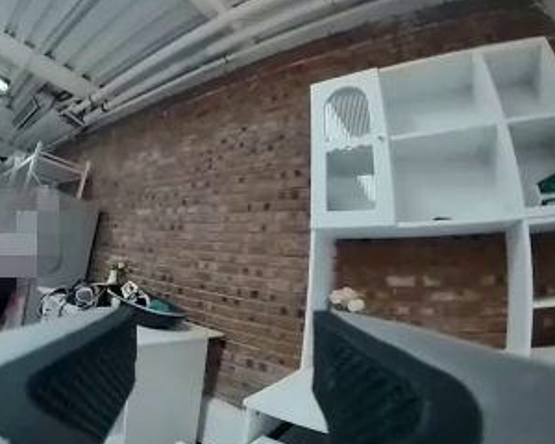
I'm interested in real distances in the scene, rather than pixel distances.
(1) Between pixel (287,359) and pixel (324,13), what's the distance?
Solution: 2.02 metres.
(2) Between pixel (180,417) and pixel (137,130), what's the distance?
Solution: 2.51 metres.
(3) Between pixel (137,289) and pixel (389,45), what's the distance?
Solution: 2.11 metres.
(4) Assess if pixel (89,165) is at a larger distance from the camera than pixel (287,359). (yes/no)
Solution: Yes.
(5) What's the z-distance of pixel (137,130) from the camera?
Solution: 2.53 metres.
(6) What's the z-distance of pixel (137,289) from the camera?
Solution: 1.52 metres.
